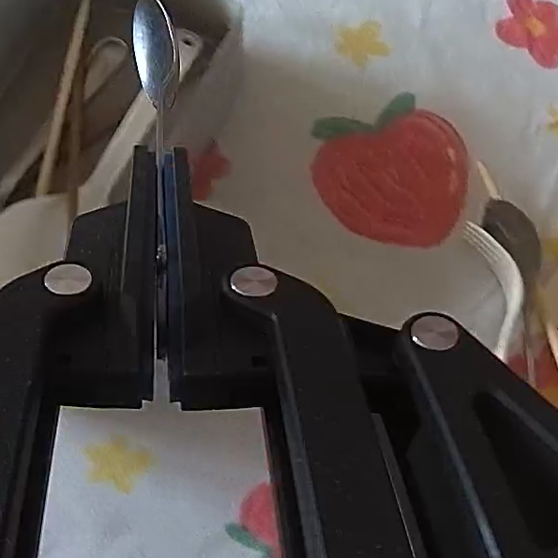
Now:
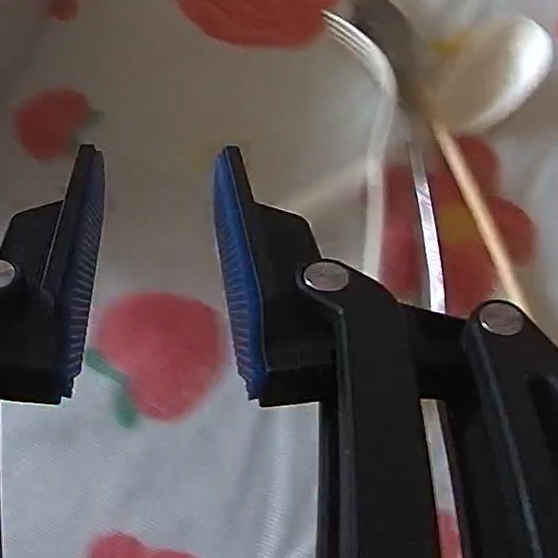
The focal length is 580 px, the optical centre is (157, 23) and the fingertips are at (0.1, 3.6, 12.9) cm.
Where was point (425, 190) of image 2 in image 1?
[533, 376]
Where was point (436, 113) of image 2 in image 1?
[545, 308]
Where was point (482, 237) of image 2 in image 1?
out of view
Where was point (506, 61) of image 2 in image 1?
out of view
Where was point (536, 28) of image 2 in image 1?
out of view
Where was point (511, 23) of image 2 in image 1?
out of view
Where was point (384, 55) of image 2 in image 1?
[516, 265]
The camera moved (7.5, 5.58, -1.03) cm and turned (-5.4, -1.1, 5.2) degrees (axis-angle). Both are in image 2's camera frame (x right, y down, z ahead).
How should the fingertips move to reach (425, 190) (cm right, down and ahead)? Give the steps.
Same point in image 1: (533, 376)
Lens distortion: too large to triangulate
Estimated depth: about 19.4 cm
Right of the camera: about 10.0 cm
Down from the camera: about 6.3 cm
Offset = (right, down, depth) - fingertips = (10.0, 6.3, 19.4) - (0.1, 3.6, 12.9) = (9.9, 2.7, 6.5) cm
Between the fingers? no
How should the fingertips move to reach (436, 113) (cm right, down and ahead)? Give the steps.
Same point in image 1: (545, 308)
Lens distortion: too large to triangulate
Estimated depth: about 20.3 cm
Right of the camera: about 10.7 cm
Down from the camera: about 3.5 cm
Offset = (right, down, depth) - fingertips = (10.7, 3.5, 20.3) - (0.1, 3.6, 12.9) = (10.6, -0.1, 7.4) cm
Between the fingers? no
